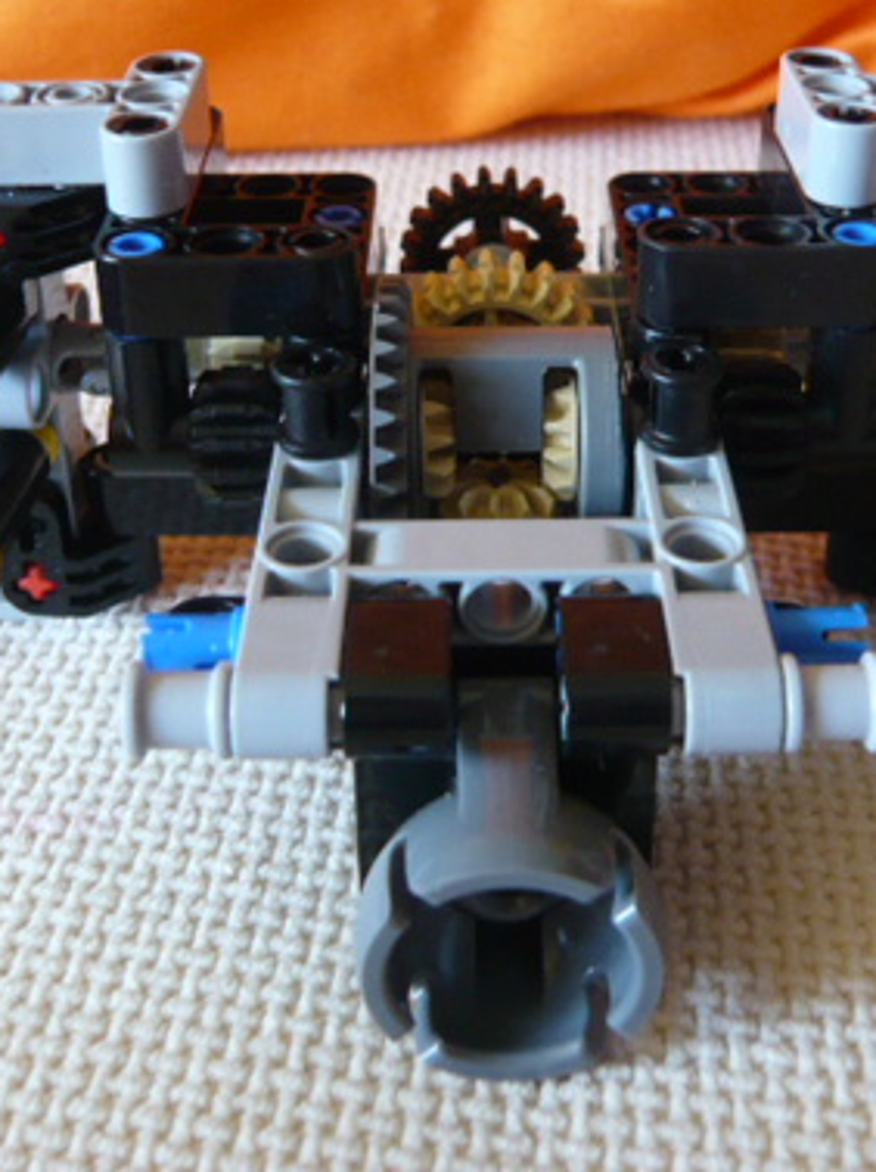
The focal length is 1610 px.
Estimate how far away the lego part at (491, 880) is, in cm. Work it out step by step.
Edge pixels: (508, 682), (508, 1080)
Physical span: about 3.0 cm
Apparent span = 1080 - 682 = 398 px
Depth = focal length * physical span / apparent span = 1610 * 3.0 / 398 = 12.1 cm
